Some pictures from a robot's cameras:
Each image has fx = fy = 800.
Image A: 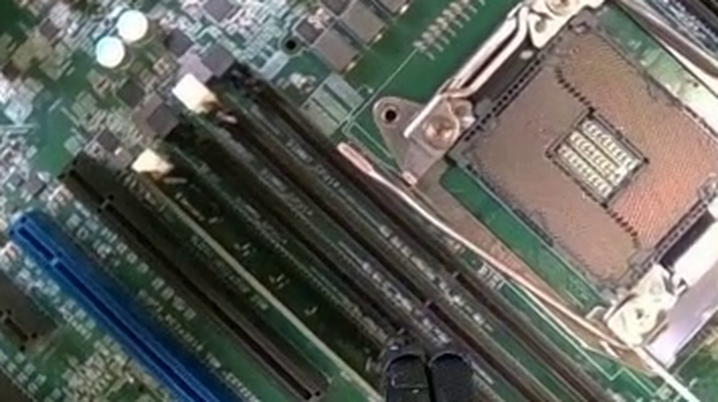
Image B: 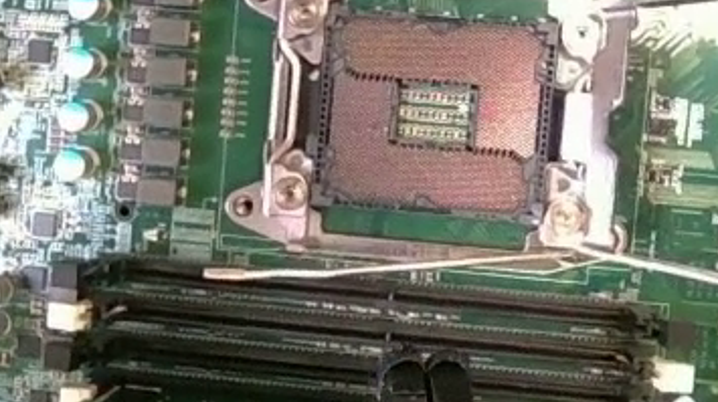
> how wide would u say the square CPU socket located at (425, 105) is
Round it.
The square CPU socket located at (425, 105): about 6 cm.
